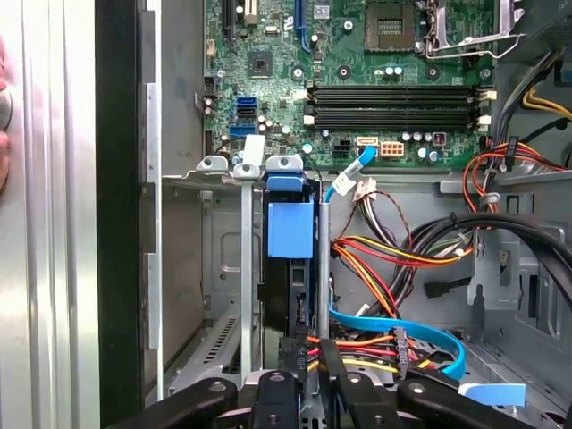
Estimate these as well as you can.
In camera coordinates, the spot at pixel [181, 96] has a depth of 26.4 cm.
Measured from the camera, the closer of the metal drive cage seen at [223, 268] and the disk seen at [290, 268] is the disk.
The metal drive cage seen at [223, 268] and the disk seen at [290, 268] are 16.8 cm apart.
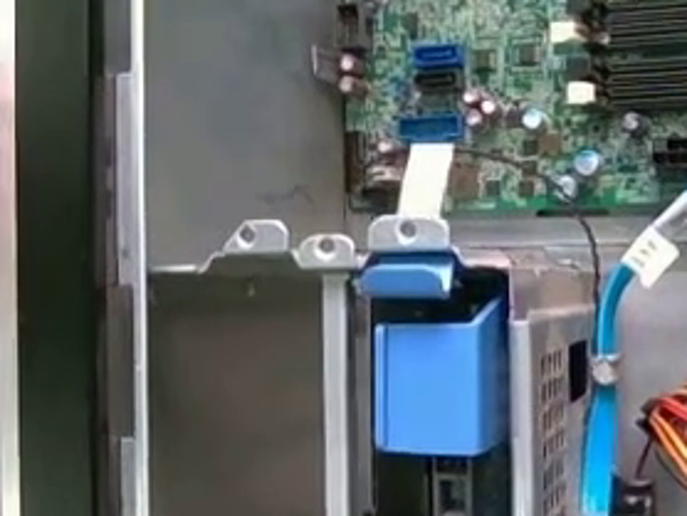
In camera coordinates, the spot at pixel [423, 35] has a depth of 35.0 cm.
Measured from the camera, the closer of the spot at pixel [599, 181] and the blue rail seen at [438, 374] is the blue rail seen at [438, 374].
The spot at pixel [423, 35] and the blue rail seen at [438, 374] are 18.5 cm apart.
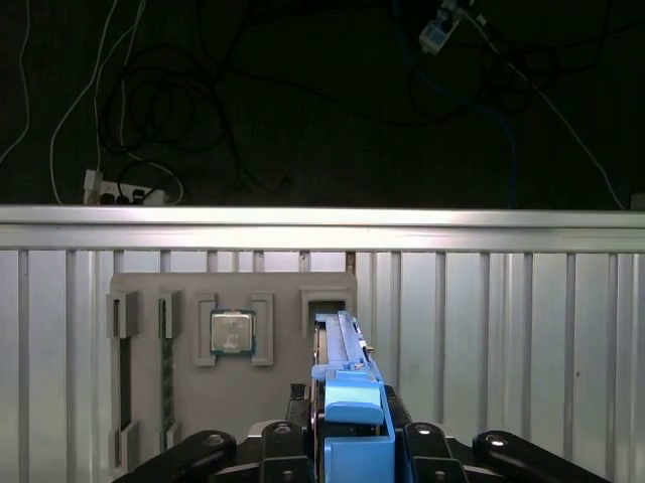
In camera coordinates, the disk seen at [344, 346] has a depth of 18.7 cm.
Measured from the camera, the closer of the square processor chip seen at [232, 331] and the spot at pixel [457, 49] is the square processor chip seen at [232, 331].
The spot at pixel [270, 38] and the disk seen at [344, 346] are 117.7 cm apart.
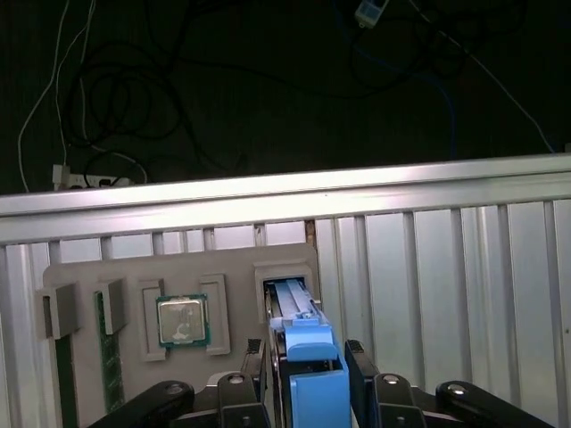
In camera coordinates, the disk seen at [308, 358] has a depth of 12.5 cm.
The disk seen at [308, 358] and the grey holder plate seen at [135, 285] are 18.1 cm apart.
